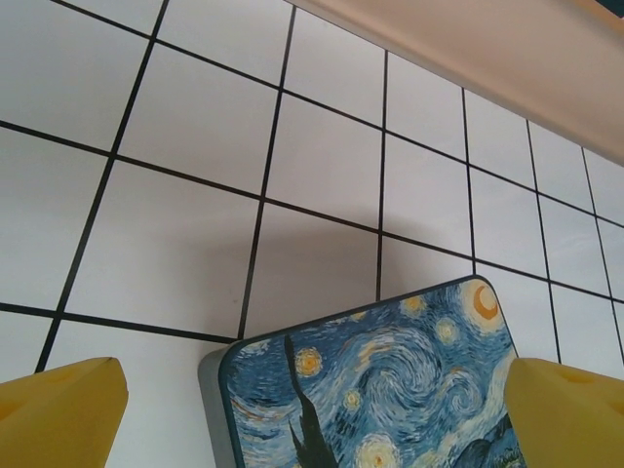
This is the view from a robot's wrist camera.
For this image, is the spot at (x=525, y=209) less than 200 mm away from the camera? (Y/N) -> N
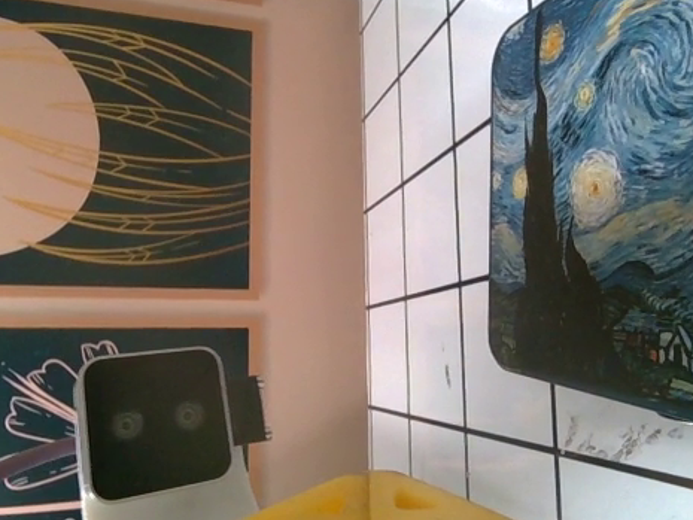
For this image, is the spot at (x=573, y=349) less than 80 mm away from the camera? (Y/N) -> N
